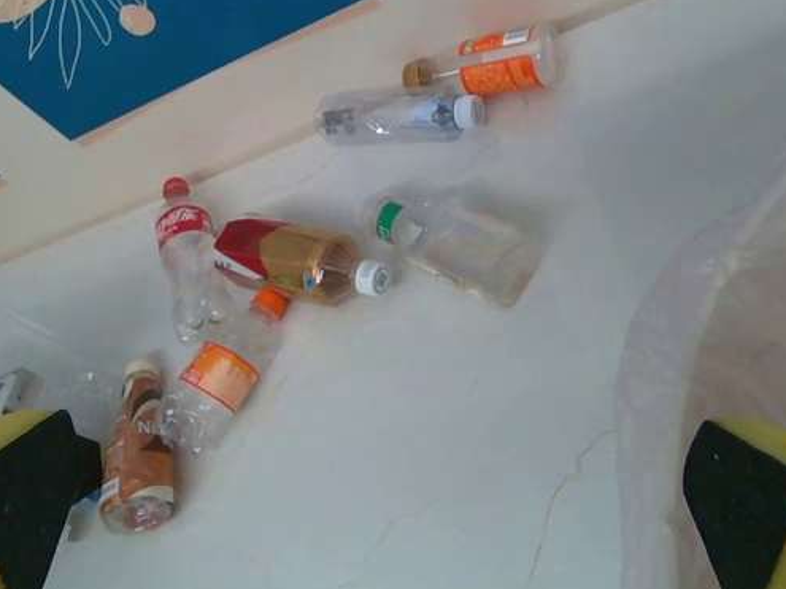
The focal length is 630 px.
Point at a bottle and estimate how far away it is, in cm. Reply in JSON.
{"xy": [508, 61], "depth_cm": 57.6}
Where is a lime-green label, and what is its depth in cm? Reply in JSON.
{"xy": [388, 215], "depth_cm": 54.8}
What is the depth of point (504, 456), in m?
0.435
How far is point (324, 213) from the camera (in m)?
0.658
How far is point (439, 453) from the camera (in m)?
0.458
